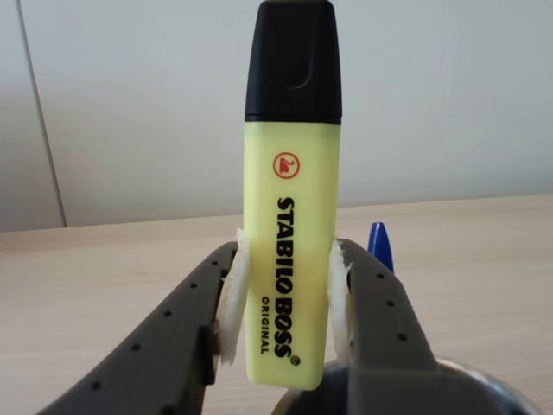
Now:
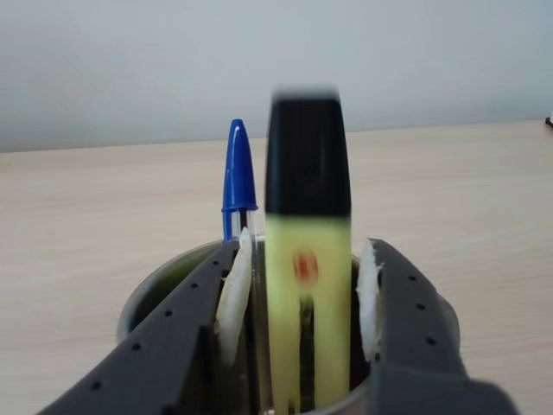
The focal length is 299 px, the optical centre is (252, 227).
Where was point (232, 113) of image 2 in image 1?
hidden
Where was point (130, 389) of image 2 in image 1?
on the gripper
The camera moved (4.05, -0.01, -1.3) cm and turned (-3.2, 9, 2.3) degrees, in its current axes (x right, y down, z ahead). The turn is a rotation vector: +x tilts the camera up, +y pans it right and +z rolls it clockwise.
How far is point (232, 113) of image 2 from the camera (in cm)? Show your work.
In image 1: hidden, so can't triangulate
Estimated depth: about 59.4 cm
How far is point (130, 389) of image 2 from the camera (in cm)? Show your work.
In image 1: it moves with the camera, so can't triangulate
Estimated depth: about 5.9 cm
